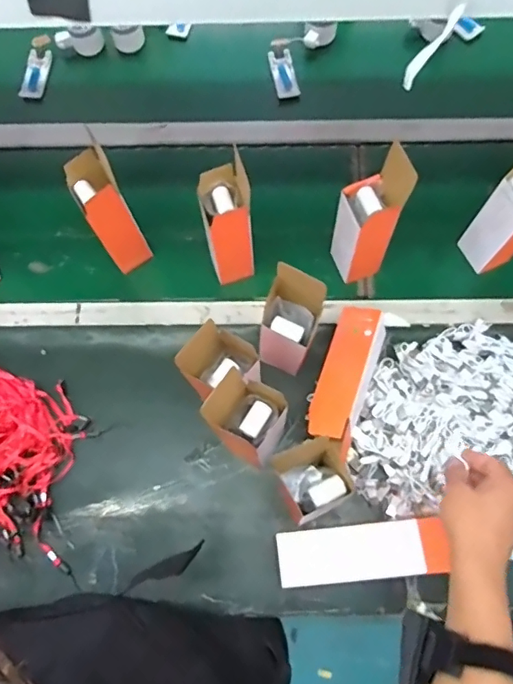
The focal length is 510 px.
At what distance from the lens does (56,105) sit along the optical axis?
1.00 m

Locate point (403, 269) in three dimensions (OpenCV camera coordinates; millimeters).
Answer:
(245, -121, 856)

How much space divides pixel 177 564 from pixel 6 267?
0.58 meters

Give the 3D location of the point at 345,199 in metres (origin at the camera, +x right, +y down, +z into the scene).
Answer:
(0.119, -0.190, 0.684)

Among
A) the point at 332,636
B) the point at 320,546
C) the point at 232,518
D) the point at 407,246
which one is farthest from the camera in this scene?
the point at 332,636

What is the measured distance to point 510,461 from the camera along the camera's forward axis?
67.8cm

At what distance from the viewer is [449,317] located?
2.630 feet

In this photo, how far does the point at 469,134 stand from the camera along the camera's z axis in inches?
34.95

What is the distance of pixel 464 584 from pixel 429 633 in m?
0.06

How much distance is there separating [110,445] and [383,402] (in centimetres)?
40.5

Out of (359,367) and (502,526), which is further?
(359,367)

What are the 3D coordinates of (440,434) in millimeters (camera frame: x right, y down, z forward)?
(252, 127, 701)

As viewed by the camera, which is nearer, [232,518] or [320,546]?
[320,546]

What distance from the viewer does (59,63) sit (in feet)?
3.30

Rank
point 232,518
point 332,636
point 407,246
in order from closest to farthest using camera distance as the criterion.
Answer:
point 232,518 < point 407,246 < point 332,636

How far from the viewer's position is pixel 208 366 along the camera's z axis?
0.65 m

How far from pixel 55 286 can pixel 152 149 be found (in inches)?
11.64

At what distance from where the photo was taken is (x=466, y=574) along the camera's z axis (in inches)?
18.55

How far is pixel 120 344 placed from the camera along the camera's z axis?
2.603 feet

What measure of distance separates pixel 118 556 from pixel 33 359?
1.086 feet

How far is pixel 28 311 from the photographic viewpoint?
819 millimetres

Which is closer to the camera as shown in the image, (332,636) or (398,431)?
(398,431)

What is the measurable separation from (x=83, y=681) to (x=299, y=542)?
1.145ft
